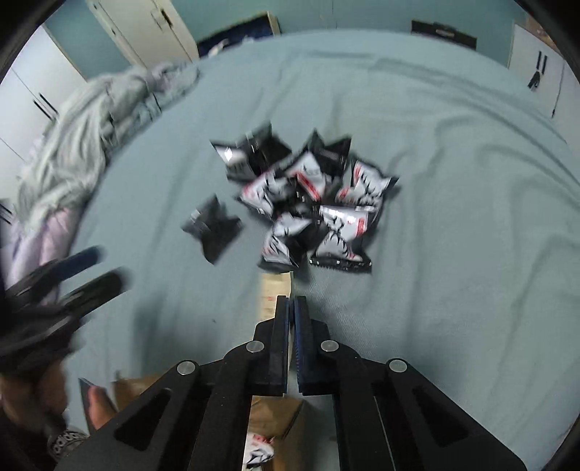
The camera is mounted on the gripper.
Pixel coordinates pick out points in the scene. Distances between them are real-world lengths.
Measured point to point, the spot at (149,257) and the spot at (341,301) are 225 millimetres apart.
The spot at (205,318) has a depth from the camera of 187 millimetres.
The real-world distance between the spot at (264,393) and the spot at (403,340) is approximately 120 millimetres.
